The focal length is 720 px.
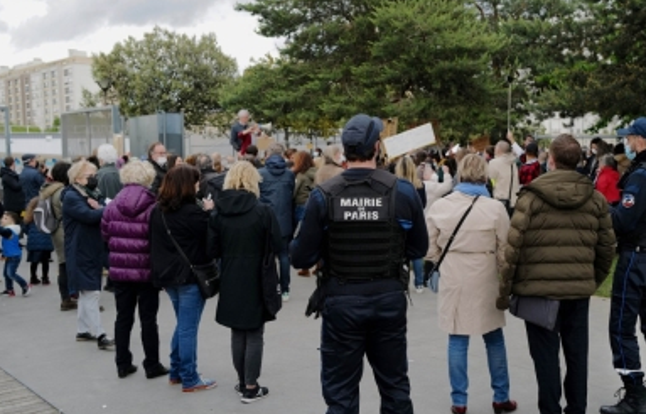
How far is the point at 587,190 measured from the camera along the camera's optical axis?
14.6ft

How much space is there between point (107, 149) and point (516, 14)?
28.4 metres

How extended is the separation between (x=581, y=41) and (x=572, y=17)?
0.56m

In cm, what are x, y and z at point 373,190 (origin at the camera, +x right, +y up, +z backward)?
(27, 9, -382)

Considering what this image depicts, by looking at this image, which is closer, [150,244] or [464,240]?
[464,240]

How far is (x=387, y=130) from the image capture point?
2834cm

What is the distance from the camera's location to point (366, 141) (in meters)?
3.84

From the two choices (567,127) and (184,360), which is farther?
(567,127)

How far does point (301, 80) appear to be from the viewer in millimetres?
28267

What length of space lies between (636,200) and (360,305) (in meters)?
2.34

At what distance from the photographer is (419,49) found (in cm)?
2519

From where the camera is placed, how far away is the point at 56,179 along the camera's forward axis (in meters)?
8.45

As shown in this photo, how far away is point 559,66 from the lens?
644 inches

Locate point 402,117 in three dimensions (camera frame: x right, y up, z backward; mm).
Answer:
(2932, 3301, -26255)

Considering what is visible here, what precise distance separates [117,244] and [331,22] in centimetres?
2283

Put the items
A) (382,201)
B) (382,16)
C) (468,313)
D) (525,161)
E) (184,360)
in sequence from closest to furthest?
1. (382,201)
2. (468,313)
3. (184,360)
4. (525,161)
5. (382,16)

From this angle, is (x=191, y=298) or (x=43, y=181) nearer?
(x=191, y=298)

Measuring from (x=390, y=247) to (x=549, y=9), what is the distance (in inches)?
1196

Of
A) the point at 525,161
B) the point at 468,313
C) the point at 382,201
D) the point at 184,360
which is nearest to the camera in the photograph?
the point at 382,201

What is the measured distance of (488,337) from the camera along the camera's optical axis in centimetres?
498

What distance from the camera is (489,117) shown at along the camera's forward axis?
90.2 ft

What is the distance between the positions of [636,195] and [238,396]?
3315 millimetres

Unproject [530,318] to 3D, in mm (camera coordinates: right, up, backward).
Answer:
(1334, -715, -4552)
